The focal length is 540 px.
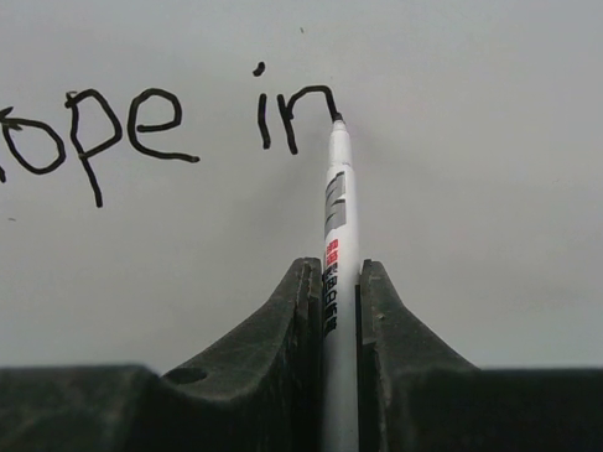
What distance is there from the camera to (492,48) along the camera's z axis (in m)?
0.20

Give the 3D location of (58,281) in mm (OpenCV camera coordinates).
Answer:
(-113, 26, 268)

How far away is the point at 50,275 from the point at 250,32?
151mm

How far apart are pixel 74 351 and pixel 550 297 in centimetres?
25.2

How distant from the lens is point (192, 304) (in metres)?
0.28

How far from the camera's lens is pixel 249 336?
0.306 ft

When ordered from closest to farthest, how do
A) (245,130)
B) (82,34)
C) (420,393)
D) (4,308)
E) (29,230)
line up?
(420,393) → (82,34) → (245,130) → (29,230) → (4,308)

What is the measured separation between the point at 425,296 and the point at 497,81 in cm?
11.8

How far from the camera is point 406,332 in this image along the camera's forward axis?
92 mm

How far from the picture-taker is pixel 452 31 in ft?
0.65

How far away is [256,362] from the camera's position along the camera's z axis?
0.08 metres

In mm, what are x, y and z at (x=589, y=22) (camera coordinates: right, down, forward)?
(112, -79, 194)

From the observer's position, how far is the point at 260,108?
21.7 centimetres

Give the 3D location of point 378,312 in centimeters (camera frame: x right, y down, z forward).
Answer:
(1.5, 1.7, 10.3)

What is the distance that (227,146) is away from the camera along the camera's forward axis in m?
0.23

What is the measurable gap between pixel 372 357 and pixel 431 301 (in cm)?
20.4

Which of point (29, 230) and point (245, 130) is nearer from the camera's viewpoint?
point (245, 130)

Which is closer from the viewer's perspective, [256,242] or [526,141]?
[526,141]

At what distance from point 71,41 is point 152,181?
6.3cm

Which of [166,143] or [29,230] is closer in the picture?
[166,143]

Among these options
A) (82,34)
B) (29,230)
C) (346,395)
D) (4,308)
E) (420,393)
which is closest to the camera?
(420,393)

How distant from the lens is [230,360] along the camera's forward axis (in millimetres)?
82
